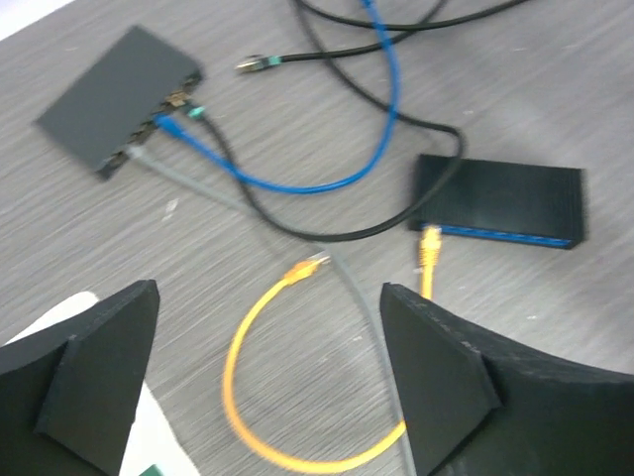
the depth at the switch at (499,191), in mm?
387
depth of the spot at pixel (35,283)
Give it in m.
0.385
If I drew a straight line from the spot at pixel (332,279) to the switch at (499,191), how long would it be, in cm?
16.3
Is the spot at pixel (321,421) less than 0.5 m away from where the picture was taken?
yes
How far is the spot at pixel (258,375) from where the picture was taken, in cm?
35.8
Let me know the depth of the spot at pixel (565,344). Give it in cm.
36.7
